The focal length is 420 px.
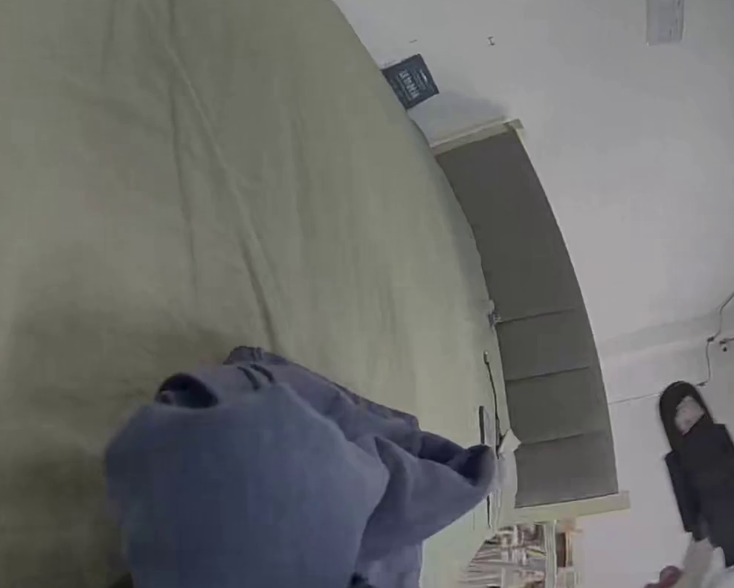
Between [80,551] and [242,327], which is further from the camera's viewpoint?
[242,327]

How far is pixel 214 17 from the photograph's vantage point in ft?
0.718

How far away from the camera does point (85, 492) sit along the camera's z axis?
7.5 centimetres

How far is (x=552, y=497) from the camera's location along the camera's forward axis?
36.91 inches

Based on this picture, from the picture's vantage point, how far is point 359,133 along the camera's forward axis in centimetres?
45.3

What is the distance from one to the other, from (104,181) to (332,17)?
0.709 m

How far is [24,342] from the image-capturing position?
0.242 feet

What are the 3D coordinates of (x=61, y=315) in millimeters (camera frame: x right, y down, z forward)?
(-75, 2, 86)

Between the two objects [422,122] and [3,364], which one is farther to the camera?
[422,122]

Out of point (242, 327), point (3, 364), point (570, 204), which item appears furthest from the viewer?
point (570, 204)

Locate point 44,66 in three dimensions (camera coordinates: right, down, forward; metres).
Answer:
(-0.094, -0.081, 0.098)

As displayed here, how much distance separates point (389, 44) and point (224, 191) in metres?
1.142

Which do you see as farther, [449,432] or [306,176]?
[449,432]

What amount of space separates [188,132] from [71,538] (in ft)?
0.515

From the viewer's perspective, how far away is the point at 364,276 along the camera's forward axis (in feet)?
1.038

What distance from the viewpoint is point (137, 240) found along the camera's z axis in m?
0.119

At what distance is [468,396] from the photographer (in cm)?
67.4

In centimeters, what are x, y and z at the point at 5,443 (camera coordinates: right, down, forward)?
(-7.5, 2.9, 6.1)

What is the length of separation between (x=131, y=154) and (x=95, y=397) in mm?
86

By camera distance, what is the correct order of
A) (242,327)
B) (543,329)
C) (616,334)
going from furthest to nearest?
(616,334) → (543,329) → (242,327)

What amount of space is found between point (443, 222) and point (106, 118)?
815mm

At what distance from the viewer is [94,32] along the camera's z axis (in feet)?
0.399

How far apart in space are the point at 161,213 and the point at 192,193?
0.022 meters
